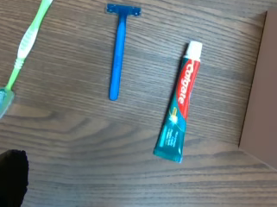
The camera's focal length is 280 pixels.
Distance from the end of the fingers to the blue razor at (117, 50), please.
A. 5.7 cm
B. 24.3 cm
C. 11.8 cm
B. 24.3 cm
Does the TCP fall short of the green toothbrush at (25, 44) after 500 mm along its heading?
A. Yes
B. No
B. No
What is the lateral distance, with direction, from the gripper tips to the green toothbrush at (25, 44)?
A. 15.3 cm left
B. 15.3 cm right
A. 15.3 cm left
